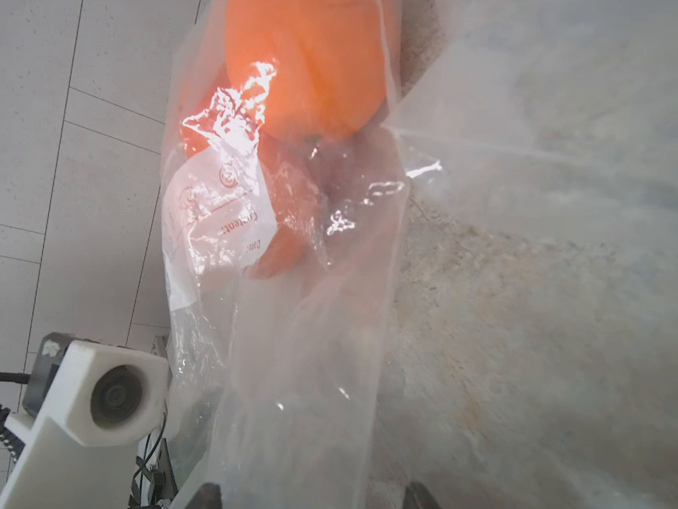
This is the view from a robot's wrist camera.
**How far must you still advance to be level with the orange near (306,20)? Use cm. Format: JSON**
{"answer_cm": 10.4}

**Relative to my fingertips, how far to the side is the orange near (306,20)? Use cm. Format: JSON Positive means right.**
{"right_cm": -0.5}

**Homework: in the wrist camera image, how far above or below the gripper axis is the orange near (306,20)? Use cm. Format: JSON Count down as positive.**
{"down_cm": -10.6}

